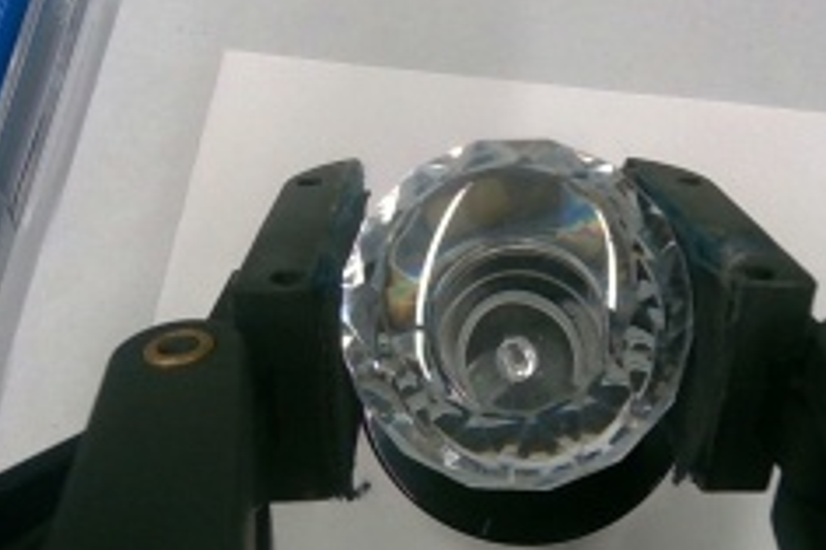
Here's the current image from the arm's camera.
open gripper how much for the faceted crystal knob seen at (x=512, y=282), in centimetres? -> around 4.0 cm
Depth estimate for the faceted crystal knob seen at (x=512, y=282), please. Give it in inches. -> around 3.7 in
